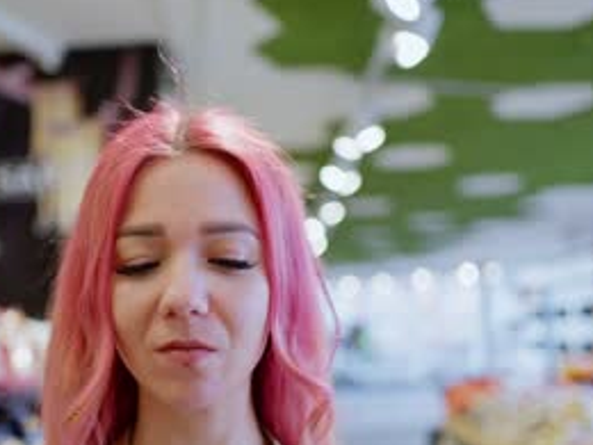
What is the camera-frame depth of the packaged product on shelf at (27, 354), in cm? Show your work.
Edge pixels: (18, 310), (18, 390)
Real span across the view ~ 24.5 cm
Span in the image = 390 - 310 = 80 px
Focal length ~ 850 px
Distance = focal length * real span / span in the image = 850 * 24.5 / 80 = 260.3 cm
